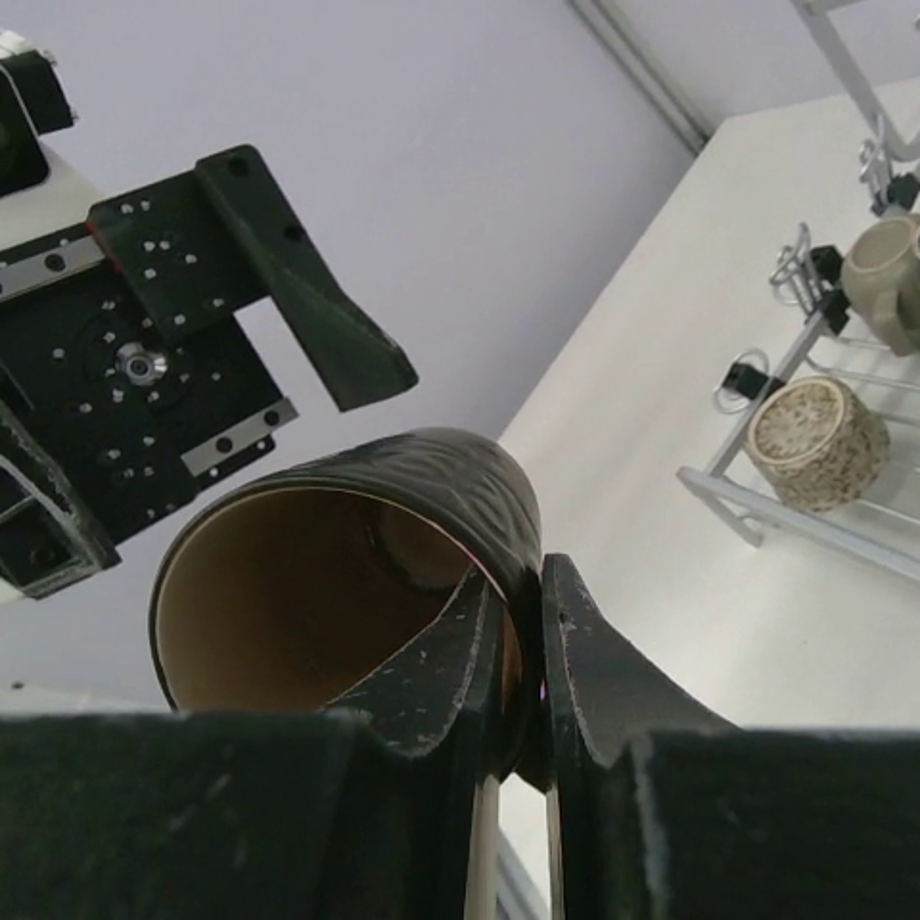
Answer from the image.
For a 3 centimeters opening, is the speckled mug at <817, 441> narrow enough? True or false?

False

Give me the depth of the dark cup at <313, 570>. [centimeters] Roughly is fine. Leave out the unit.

17

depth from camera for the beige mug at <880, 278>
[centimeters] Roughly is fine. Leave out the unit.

42

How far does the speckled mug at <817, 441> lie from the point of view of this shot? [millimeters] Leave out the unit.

400

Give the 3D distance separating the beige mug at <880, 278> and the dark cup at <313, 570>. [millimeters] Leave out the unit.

366

